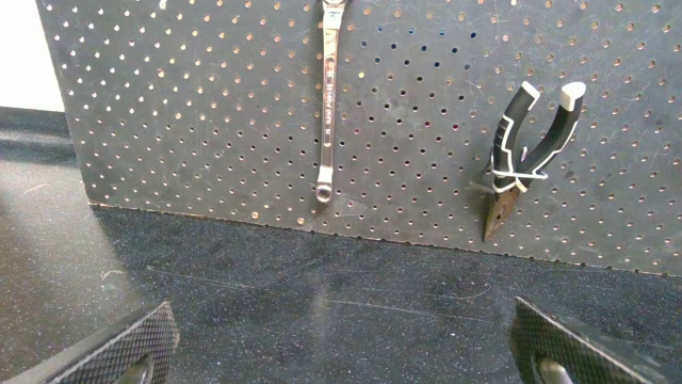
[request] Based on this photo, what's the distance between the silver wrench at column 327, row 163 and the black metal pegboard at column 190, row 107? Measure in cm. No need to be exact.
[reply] Close to 15 cm.
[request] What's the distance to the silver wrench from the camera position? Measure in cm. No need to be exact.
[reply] The depth is 35 cm.
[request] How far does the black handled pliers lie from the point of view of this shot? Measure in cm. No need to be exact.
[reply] Roughly 29 cm from the viewpoint.
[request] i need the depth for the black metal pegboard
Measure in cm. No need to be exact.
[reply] 35 cm.
